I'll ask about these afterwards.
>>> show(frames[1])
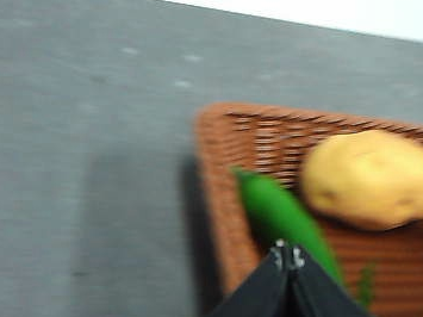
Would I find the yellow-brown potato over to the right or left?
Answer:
Right.
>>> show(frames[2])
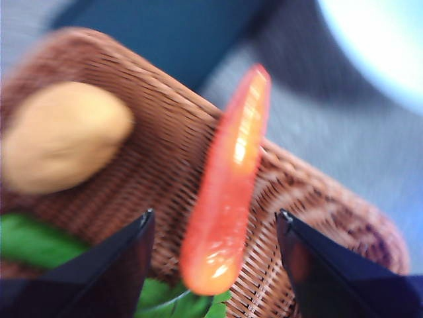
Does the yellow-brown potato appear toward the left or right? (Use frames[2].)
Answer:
Left.
